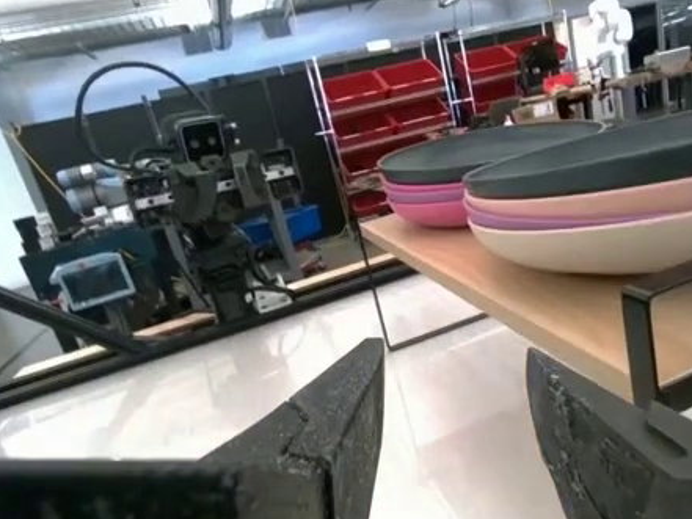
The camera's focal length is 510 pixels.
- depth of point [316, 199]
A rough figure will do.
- 171 in.
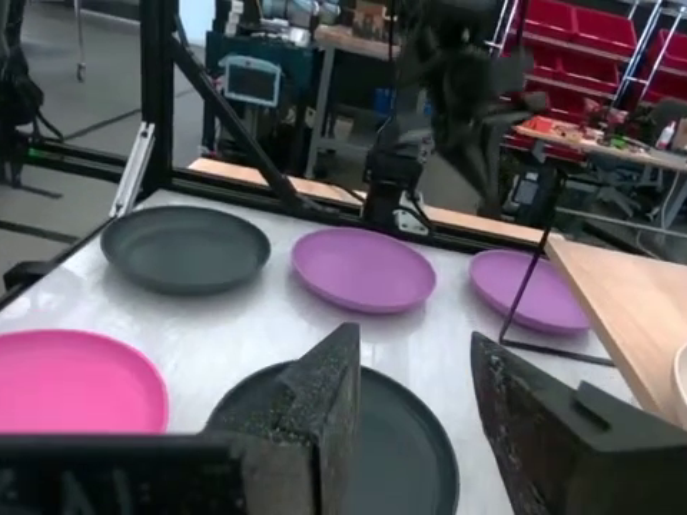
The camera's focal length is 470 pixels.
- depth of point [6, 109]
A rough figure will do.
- 28 in.
